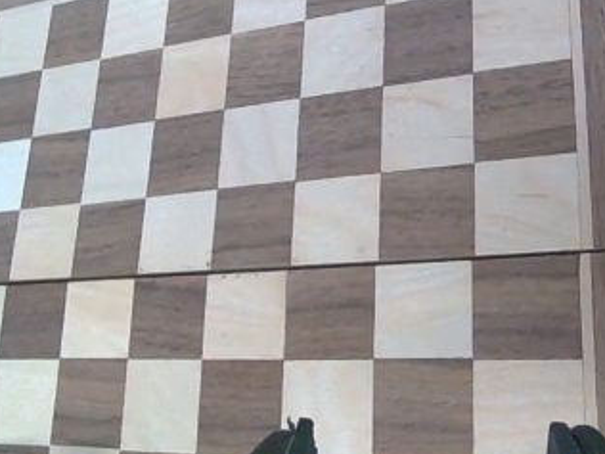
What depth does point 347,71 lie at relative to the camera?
0.250 meters

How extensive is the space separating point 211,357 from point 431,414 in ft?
0.253

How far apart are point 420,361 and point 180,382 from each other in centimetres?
8.3

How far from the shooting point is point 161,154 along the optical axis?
0.919 ft

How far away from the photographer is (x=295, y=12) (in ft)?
0.873

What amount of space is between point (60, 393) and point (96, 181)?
0.077 metres

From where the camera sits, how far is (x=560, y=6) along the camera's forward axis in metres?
0.218

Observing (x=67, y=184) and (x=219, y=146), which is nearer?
(x=219, y=146)

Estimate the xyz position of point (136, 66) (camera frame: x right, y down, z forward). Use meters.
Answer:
(-0.062, -0.062, 0.297)

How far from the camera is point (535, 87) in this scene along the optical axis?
216 mm

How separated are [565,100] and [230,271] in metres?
0.121

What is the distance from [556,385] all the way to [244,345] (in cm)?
10.0

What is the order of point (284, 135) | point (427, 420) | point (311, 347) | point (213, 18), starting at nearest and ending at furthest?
point (427, 420)
point (311, 347)
point (284, 135)
point (213, 18)

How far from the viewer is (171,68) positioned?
288mm

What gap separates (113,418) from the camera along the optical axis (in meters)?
0.264

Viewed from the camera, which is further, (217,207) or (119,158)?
(119,158)

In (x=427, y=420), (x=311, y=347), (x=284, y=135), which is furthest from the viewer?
(x=284, y=135)

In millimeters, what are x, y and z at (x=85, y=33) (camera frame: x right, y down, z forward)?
(-87, -78, 315)

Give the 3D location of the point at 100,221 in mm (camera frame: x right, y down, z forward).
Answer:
(-73, -2, 287)

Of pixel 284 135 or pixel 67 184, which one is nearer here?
pixel 284 135

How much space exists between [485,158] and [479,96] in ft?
0.066

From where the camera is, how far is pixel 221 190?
26.4 centimetres

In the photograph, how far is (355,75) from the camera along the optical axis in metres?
0.248
